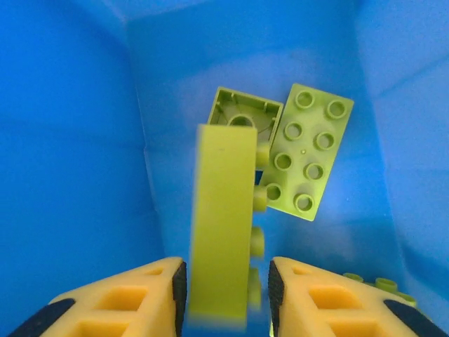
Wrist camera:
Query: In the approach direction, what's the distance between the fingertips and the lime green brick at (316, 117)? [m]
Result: About 0.062 m.
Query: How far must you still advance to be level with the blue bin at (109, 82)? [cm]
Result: That'd be 6.6 cm.
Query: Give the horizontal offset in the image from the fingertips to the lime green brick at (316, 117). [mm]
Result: 43 mm to the right.
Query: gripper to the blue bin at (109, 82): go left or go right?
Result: Left!
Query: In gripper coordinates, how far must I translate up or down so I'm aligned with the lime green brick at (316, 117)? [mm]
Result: Move the gripper 35 mm up.
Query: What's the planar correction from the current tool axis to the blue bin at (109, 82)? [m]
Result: Shift 0.057 m to the left and 0.051 m up.
